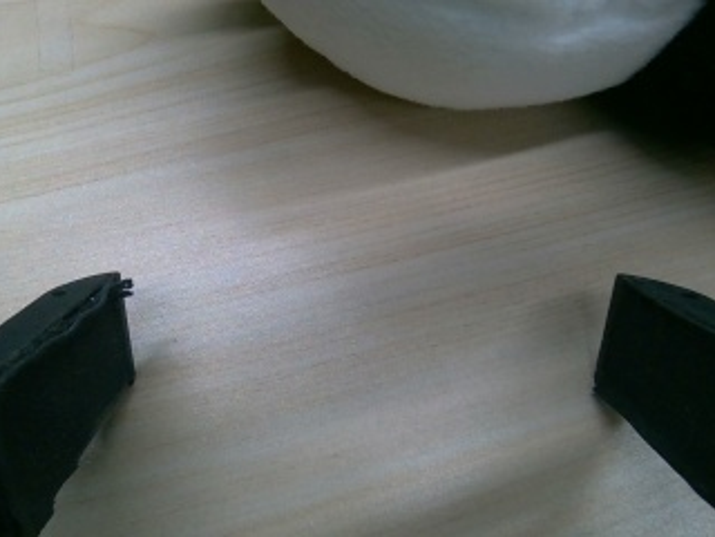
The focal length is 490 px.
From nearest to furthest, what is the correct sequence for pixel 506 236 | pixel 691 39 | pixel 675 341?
1. pixel 675 341
2. pixel 691 39
3. pixel 506 236

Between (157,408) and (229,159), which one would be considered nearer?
(157,408)

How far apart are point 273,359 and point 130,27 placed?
4.36 inches

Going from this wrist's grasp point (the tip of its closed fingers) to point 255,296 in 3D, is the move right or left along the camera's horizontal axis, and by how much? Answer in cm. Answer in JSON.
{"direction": "left", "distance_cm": 2.3}

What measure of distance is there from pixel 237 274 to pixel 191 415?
31 millimetres

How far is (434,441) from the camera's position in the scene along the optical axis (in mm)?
94

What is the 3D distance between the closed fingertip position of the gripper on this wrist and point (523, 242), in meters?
0.040

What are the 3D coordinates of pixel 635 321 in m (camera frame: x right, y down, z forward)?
(0.044, 0.008, 0.081)

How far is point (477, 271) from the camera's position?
0.111 m

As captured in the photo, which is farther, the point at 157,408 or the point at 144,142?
the point at 144,142

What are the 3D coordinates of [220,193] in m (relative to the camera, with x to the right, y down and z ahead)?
(-0.033, -0.018, 0.115)

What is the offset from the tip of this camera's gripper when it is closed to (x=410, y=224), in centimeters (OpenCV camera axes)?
(1.1, -1.8, 0.1)

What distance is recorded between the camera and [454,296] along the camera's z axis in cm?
10.8

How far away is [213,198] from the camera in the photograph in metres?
0.115

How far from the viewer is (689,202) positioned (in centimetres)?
12.4

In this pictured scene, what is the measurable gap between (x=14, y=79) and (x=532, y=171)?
0.142 m

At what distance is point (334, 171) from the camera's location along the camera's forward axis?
0.396 ft

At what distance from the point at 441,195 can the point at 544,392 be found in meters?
0.050

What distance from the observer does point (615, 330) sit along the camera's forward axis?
85mm

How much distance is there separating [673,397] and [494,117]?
83 millimetres

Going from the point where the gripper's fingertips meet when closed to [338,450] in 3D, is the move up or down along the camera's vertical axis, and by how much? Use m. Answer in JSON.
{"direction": "down", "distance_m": 0.027}

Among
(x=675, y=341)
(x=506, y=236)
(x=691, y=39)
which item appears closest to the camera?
(x=675, y=341)

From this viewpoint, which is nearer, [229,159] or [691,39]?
[691,39]

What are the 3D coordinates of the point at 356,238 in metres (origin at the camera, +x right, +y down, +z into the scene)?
(0.000, -0.007, 0.112)

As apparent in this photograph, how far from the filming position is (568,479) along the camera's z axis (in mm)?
93

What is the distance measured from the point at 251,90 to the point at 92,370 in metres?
0.088

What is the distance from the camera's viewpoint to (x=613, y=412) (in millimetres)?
99
